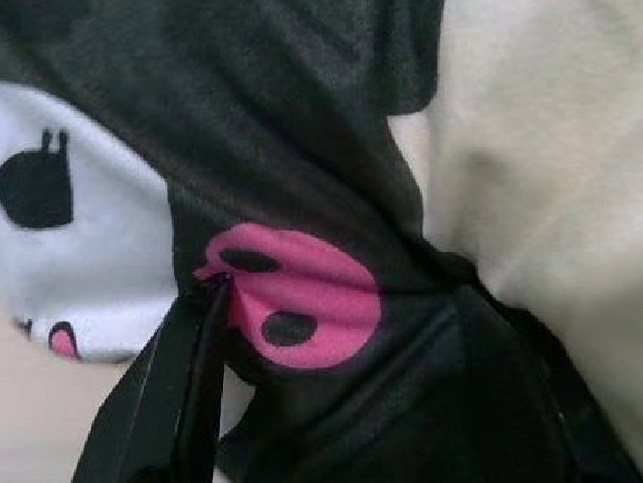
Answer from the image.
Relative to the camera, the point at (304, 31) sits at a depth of 3 inches.
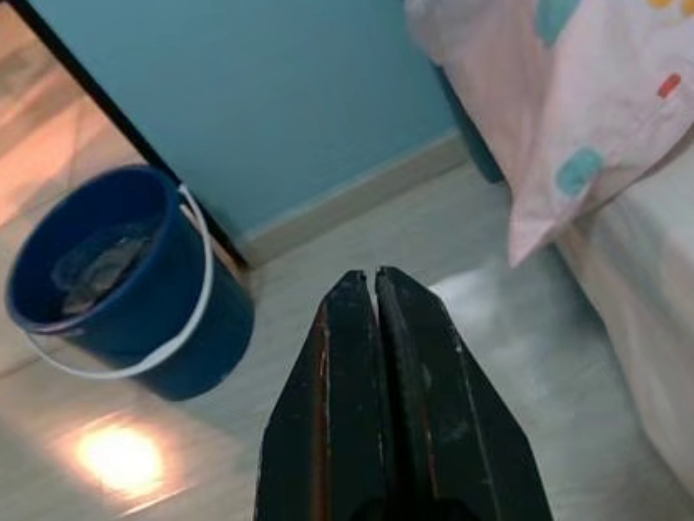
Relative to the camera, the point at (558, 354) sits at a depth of 35 inches.
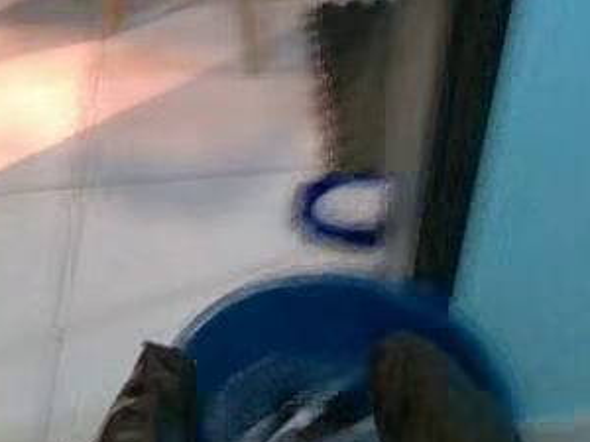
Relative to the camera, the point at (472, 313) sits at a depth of 30 inches.
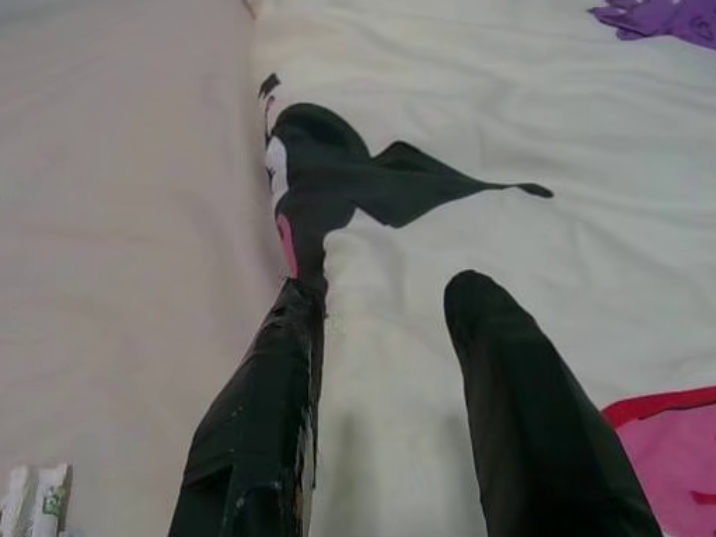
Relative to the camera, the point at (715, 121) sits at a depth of 11 inches.
